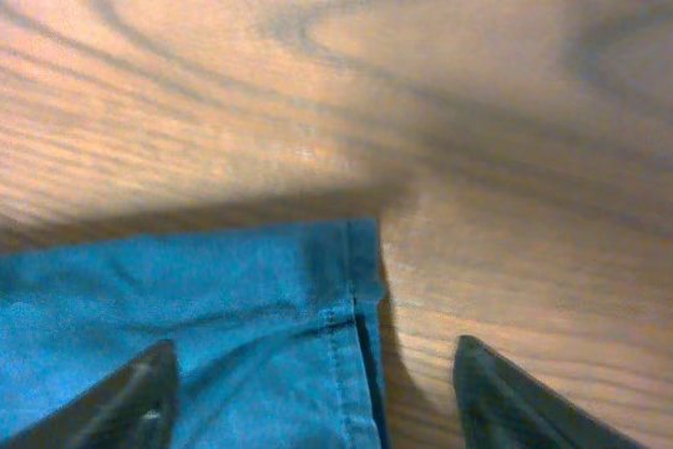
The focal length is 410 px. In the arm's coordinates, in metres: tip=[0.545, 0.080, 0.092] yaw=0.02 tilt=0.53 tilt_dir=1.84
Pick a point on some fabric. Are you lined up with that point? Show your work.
Fabric: at (259, 297)
Where the gripper would land: (341, 318)
Offset right in the image ≈ -0.038 m
Offset up in the image ≈ 0.009 m
Image right, in the arm's axes = (cos(yaw), sin(yaw)) = (cos(0.02), sin(0.02)) = (1.000, 0.020)
Image up, in the arm's axes = (-sin(yaw), cos(yaw)) = (-0.020, 1.000)
Move = offset right · image right + offset up · image up = -0.038 · (1.000, 0.020) + 0.009 · (-0.020, 1.000) = (-0.038, 0.008) m
New position = tip + move = (0.545, 0.080) + (-0.038, 0.008) = (0.507, 0.088) m
Length of the move = √((-0.038)² + 0.008²) = 0.039 m
Lined up (within 0.02 m)? 0.039 ≥ 0.02, so no
